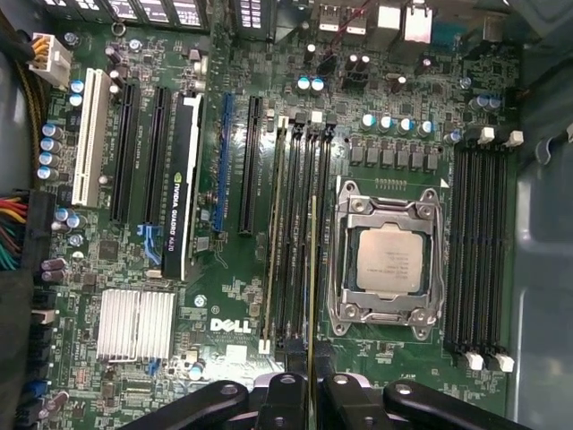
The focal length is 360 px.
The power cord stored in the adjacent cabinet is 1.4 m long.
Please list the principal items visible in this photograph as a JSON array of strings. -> ["green motherboard", "processor in a metal socket frame", "memory slots", "NVIDIA Quadro graphics card", "silver finned heatsink", "expansion slots", "capacitors", "coloured cables", "black gripper"]
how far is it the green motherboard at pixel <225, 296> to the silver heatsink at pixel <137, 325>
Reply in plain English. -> 56 mm
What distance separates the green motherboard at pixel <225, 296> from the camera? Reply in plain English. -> I'd estimate 233 mm.
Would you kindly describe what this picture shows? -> The picture shows a black gripper holding a thin, upright board above the memory slots of a green Dell motherboard, with a processor and a graphics card installed nearby.
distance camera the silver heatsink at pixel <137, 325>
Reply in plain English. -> Estimated at 219 mm.
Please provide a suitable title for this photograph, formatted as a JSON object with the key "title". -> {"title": "Robotic Gripper Working Above a Dell Computer Motherboard"}
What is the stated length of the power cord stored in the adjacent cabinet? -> The power cord is 1.4 m long.
